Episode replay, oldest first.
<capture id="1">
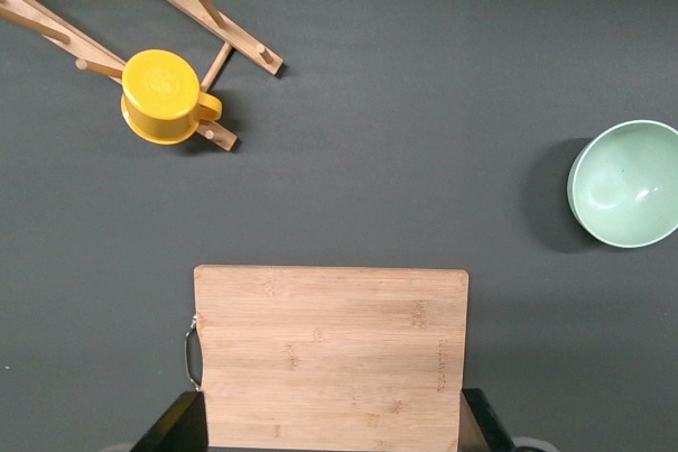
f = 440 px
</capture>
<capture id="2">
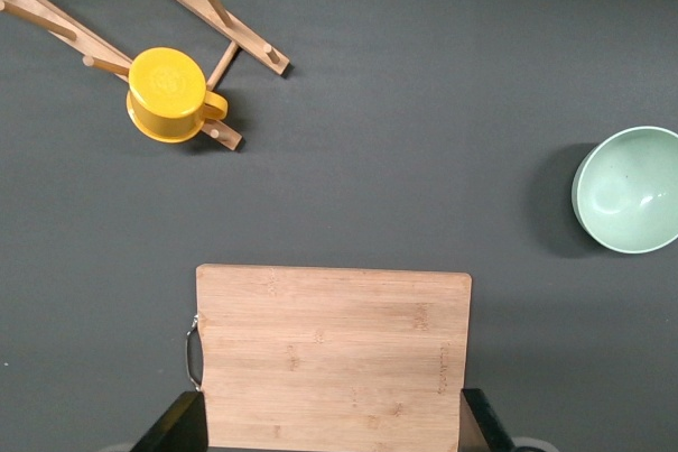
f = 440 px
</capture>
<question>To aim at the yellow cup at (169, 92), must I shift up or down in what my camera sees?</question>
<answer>up</answer>
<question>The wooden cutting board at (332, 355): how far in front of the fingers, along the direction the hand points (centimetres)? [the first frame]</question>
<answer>36.6</answer>
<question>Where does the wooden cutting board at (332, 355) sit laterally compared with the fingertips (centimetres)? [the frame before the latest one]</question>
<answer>left by 2.7</answer>
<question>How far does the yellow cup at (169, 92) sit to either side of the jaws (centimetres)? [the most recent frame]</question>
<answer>left by 16.8</answer>
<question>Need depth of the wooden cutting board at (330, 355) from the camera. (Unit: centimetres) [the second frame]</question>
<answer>53.6</answer>
